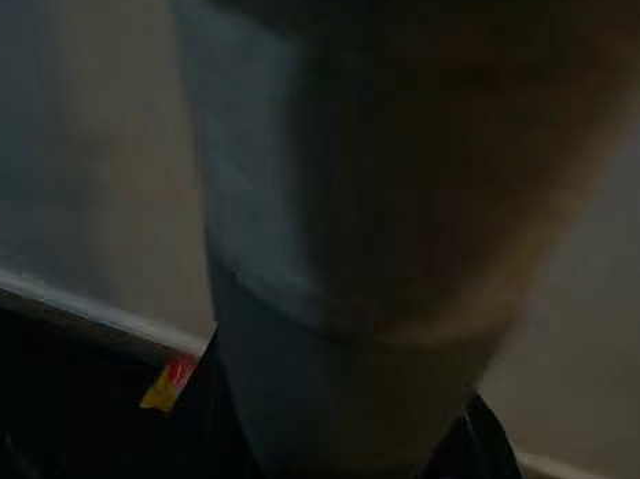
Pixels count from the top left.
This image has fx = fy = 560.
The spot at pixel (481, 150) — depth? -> 65mm from the camera.
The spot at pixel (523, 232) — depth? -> 78mm from the camera.
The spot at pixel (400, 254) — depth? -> 62mm from the camera.
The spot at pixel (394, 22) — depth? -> 62mm from the camera.
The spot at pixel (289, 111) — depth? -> 68mm from the camera.
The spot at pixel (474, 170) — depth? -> 65mm from the camera.
